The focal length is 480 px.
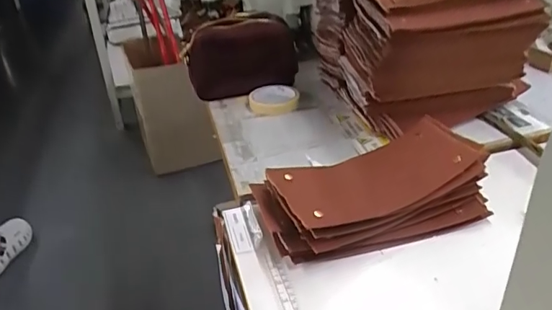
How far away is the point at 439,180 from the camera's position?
1.868 feet

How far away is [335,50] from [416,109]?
6.50 inches

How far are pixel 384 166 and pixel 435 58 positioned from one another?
19.3cm

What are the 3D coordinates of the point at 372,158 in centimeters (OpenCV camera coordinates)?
(12.4, 0.4, 62.2)

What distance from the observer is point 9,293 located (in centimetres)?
139.3

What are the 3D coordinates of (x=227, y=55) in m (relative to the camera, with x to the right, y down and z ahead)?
(-0.083, -0.169, 0.825)

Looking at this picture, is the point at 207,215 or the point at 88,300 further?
the point at 207,215

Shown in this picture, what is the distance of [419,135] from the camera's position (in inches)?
24.71

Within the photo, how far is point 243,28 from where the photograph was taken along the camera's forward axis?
0.797 meters

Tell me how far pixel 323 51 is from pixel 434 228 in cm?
39.5

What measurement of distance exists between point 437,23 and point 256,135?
306 mm

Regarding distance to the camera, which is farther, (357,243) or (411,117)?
(411,117)

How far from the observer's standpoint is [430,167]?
577mm

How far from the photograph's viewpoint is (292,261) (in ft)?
1.752

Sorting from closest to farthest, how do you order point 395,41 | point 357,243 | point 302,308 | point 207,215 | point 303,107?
point 302,308
point 357,243
point 395,41
point 303,107
point 207,215

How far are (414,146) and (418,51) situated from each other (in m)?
0.143

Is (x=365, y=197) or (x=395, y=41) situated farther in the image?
(x=395, y=41)

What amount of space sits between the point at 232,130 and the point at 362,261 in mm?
332

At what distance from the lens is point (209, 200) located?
5.353ft

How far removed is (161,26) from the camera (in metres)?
1.800

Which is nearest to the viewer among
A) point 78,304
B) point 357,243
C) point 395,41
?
point 357,243

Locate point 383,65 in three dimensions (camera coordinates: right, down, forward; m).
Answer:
(0.145, -0.122, 0.657)

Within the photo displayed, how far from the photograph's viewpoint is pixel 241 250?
0.565 m
